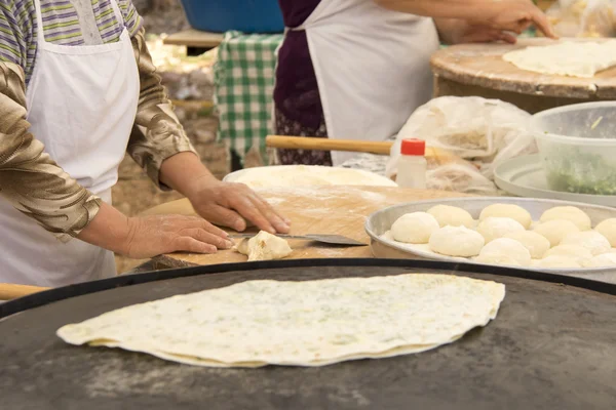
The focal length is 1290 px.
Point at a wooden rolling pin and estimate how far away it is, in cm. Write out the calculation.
Position in the image: (341, 146)
Endpoints: (265, 139), (450, 154)
Size in pixels = sqrt((450 - 265)^2 + (154 - 139)^2) = 186 px
Actual size: about 32.1 cm
Distance = focal length * actual size / size in pixels = 1290 * 32.1 / 186 = 222.6 cm
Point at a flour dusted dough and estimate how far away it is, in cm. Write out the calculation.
Position in the image: (298, 320)
Endpoints: (61, 335), (498, 308)
Size in pixels = sqrt((498 - 61)^2 + (335 - 308)^2) = 438 px
Actual size: about 44.7 cm
Distance = focal length * actual size / size in pixels = 1290 * 44.7 / 438 = 131.7 cm
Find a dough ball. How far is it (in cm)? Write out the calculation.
Position in the image: (457, 242)
Endpoints: (430, 240), (485, 242)
Size in pixels = sqrt((485 - 430)^2 + (242 - 240)^2) = 55 px
Actual size: about 6.9 cm
Distance = focal length * actual size / size in pixels = 1290 * 6.9 / 55 = 161.8 cm
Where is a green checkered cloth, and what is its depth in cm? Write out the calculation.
Position in the image: (245, 90)
Endpoints: (242, 158), (248, 35)
Size in pixels = sqrt((248 - 242)^2 + (158 - 35)^2) = 123 px
Actual size: about 32.0 cm
Distance = focal length * actual size / size in pixels = 1290 * 32.0 / 123 = 335.6 cm
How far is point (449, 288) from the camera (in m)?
1.380
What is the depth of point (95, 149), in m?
1.828
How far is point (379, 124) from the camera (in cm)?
276.7
